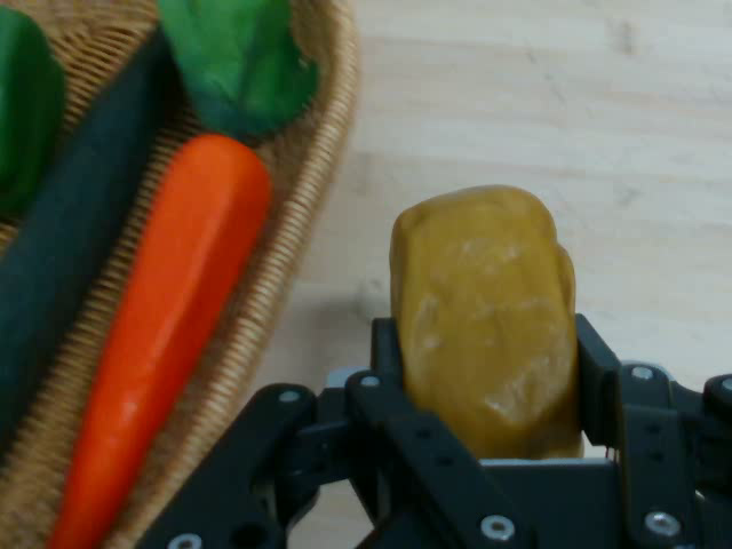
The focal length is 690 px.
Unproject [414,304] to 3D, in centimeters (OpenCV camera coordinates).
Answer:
(1.2, 0.8, 17.3)

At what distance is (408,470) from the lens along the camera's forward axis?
0.362 feet

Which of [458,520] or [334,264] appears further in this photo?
[334,264]

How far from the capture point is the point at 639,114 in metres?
0.367

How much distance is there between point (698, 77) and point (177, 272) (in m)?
0.297

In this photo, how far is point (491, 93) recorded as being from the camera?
37.5cm

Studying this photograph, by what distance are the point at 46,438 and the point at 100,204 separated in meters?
0.098

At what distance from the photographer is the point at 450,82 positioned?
0.379m

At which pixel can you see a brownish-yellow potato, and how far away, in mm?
(485, 316), 169 mm

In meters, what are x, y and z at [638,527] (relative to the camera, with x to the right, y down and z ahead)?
(0.036, 0.034, 0.094)

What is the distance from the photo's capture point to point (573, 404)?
16.4 centimetres

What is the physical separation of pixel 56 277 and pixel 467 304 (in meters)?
0.180

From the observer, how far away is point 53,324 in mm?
274

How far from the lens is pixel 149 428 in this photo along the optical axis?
10.11 inches

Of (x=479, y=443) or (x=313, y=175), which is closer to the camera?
(x=479, y=443)

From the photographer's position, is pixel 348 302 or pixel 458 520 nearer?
pixel 458 520

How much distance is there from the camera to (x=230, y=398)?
227mm

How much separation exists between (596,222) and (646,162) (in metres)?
0.049
